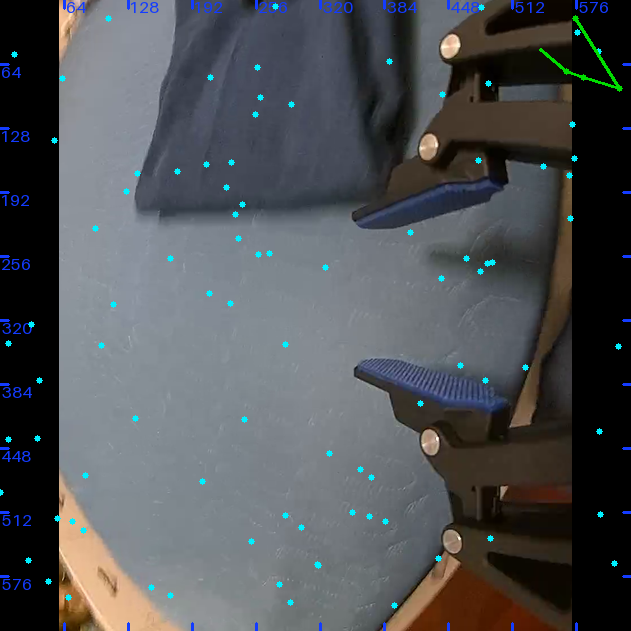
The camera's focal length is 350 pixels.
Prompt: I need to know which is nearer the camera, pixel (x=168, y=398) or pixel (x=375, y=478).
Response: pixel (x=375, y=478)

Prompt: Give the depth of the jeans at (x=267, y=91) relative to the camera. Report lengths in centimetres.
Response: 20.6

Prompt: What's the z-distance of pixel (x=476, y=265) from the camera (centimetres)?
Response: 14.9

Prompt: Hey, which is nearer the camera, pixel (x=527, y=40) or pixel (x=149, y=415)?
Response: pixel (x=527, y=40)

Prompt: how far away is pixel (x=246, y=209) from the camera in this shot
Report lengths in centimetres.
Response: 22.6

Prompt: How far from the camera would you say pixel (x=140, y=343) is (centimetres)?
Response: 30.4

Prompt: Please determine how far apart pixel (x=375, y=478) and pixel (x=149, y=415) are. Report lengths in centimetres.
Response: 22.3

